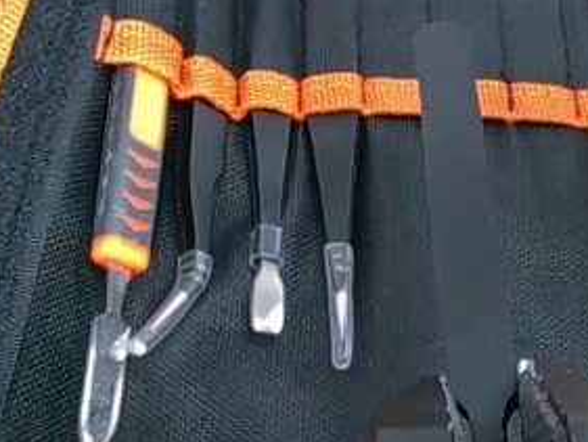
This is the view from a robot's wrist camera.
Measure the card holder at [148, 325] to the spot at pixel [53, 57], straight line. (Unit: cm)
card holder not visible
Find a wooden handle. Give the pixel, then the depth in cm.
no wooden handle in view
